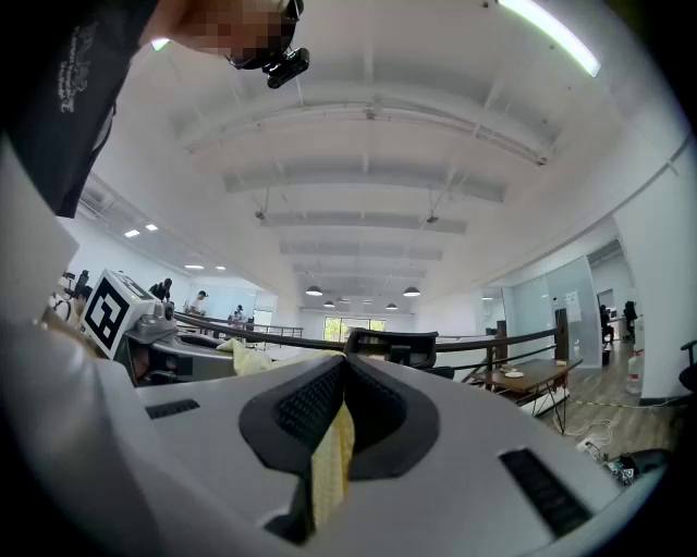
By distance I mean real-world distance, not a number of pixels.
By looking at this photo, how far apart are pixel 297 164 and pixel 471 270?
15.515 ft

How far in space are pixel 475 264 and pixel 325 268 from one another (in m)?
4.971

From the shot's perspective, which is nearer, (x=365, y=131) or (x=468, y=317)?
(x=365, y=131)

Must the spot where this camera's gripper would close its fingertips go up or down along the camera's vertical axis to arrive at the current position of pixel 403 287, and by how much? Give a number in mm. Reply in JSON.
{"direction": "down", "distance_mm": 504}

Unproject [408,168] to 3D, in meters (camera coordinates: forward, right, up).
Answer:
(2.482, 1.060, 1.868)

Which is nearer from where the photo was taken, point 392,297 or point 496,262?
point 496,262

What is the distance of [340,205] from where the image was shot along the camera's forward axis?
357.2cm

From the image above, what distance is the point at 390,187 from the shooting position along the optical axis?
9.594 feet

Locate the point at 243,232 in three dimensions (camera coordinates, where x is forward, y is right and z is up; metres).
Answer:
(3.851, -2.774, 1.126)

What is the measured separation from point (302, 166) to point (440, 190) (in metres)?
2.643

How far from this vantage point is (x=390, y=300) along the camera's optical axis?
6928 millimetres

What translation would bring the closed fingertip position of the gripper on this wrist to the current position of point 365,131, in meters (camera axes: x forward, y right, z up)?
(1.821, 0.255, 2.140)

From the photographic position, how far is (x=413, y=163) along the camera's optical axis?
7.785 ft

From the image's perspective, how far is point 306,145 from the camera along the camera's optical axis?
85.77 inches

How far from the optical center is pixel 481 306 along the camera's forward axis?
3.943 m

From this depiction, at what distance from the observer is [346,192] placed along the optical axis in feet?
10.386

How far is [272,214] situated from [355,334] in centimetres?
429.2

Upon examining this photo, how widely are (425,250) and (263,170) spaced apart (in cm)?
501.9

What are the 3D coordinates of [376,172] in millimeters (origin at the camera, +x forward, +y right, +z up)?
(2663, 505, 1849)

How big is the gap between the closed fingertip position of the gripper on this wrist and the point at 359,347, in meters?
0.509

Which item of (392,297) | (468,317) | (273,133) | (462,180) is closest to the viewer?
(273,133)

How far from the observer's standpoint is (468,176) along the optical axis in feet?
7.685

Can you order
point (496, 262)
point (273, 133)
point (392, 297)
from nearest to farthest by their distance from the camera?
point (273, 133) < point (496, 262) < point (392, 297)

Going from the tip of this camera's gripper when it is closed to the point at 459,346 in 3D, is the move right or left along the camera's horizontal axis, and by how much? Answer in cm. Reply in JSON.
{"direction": "right", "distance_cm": 108.6}

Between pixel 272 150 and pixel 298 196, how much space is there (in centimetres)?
118.3

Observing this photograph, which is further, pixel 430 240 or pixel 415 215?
pixel 430 240

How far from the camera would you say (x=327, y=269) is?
6.343 meters
